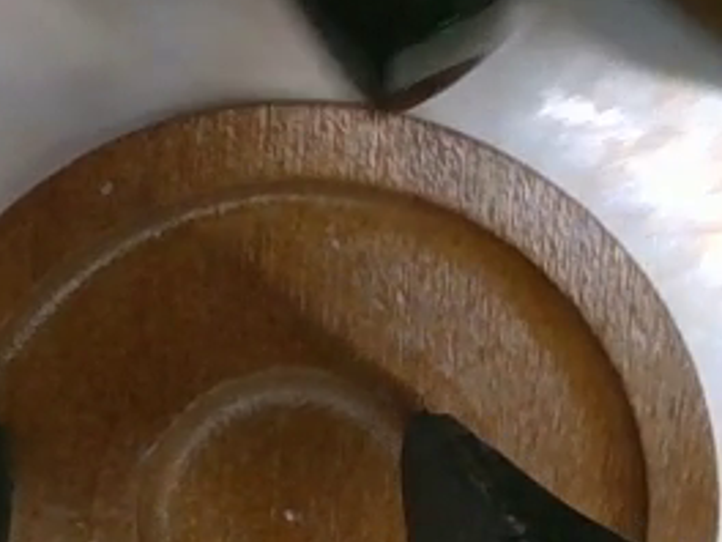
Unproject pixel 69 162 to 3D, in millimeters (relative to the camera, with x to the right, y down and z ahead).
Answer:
(-38, -14, 148)

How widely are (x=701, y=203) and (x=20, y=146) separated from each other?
90 millimetres

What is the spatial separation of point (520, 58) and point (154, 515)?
76mm

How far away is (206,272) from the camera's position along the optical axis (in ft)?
0.48

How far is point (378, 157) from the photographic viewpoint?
147 millimetres

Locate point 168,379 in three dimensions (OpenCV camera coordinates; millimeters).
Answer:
(-25, 14, 149)

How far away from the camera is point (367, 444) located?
0.15m

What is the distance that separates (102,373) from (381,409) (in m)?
0.04

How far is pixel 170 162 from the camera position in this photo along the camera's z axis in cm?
14.6

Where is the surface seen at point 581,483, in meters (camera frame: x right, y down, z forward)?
(0.028, 0.027, 0.157)

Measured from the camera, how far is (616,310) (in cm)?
15.6

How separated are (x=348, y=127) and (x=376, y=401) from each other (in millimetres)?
35

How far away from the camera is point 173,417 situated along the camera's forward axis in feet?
0.49

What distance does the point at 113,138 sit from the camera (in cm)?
15.1

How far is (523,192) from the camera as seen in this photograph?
0.15 m

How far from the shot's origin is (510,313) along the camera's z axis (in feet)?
0.50
